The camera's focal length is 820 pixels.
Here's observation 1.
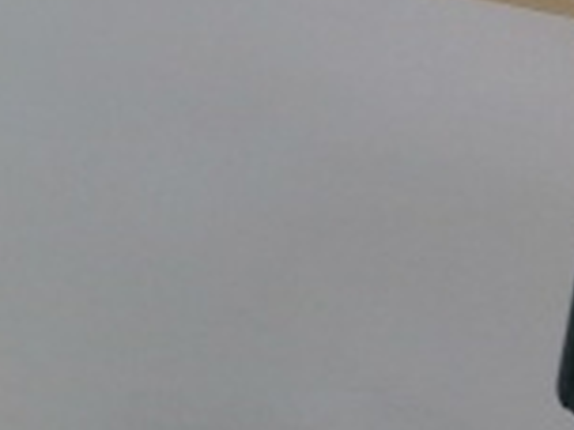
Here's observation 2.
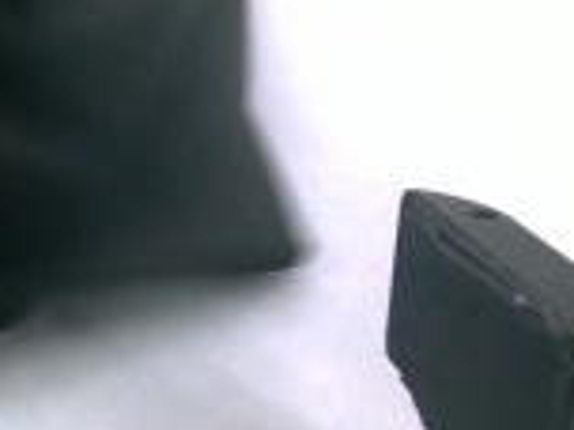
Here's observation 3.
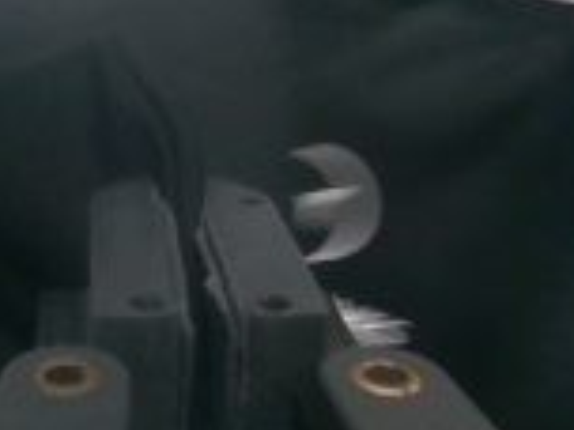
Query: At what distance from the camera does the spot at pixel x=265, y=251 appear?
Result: roughly 0.089 meters
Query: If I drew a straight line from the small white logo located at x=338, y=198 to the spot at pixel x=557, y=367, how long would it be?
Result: roughly 0.045 meters
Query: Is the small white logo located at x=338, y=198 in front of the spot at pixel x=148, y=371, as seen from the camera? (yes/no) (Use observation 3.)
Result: no
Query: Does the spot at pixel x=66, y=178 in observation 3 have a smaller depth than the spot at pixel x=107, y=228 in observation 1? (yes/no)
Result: yes
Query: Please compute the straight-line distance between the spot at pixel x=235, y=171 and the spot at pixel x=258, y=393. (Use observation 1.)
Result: roughly 0.103 meters
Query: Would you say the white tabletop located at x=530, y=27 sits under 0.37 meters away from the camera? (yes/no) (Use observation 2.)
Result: yes
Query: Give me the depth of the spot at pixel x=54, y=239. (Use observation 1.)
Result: roughly 0.243 meters
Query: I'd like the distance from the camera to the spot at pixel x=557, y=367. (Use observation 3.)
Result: roughly 0.147 meters
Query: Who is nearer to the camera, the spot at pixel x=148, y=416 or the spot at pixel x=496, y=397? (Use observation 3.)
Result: the spot at pixel x=148, y=416
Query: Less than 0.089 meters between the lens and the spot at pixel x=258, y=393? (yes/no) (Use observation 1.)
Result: no
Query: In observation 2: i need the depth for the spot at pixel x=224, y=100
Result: roughly 0.165 meters
